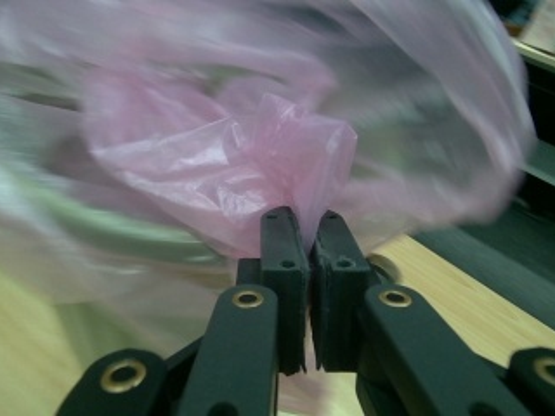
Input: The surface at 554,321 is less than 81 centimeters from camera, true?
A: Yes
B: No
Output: B
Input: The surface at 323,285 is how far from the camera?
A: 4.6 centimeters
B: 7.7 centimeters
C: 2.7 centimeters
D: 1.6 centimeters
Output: B
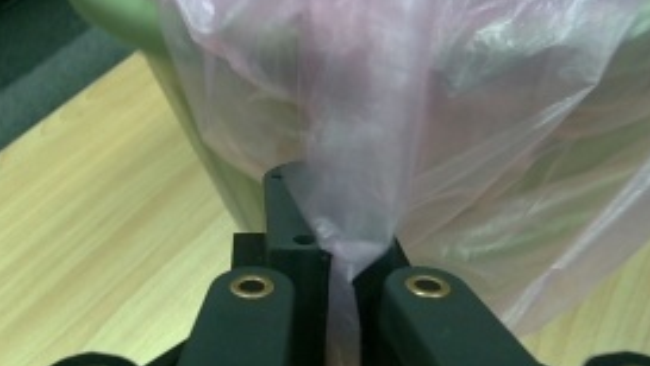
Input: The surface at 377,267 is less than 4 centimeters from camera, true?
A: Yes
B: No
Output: B
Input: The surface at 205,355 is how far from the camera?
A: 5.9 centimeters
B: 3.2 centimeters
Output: A
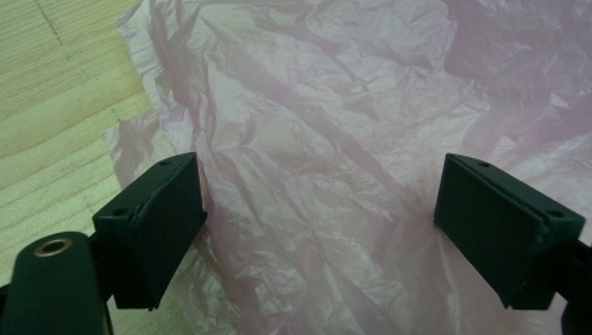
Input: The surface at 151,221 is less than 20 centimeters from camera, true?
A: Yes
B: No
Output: A
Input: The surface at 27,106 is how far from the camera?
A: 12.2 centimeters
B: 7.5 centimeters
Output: A
